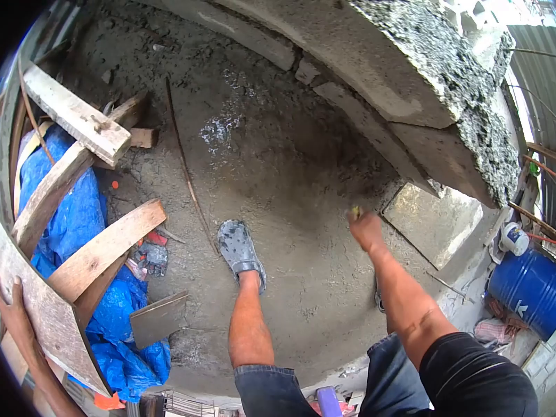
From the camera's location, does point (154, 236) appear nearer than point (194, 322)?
Yes

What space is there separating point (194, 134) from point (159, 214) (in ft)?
0.90

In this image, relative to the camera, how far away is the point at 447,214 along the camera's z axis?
2.436 feet

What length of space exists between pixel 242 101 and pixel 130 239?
1.618ft

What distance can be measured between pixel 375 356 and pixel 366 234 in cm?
38.6

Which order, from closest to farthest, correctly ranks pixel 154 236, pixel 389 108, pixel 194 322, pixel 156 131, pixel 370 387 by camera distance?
pixel 389 108, pixel 370 387, pixel 156 131, pixel 154 236, pixel 194 322

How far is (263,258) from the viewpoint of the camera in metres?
0.75

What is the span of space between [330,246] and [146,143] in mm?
704

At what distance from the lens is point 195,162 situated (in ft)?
1.96

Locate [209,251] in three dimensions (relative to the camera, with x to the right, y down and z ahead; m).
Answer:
(-0.243, 0.150, 0.720)

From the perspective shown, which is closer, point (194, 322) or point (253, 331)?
point (253, 331)

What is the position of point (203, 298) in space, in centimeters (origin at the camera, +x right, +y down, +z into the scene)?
(-32.6, 38.1, 82.2)

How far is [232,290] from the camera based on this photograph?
80.7cm

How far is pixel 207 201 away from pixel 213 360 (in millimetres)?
1123

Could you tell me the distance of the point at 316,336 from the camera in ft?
3.36

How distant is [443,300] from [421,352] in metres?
1.39

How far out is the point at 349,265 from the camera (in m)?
0.81

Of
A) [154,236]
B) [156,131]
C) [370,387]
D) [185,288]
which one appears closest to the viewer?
[370,387]

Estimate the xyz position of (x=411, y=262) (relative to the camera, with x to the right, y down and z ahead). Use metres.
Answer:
(0.629, 0.255, 0.847)

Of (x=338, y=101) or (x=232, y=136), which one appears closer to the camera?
(x=338, y=101)

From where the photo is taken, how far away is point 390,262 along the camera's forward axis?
0.39m

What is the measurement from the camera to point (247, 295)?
588 millimetres

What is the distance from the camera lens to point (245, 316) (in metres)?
0.50
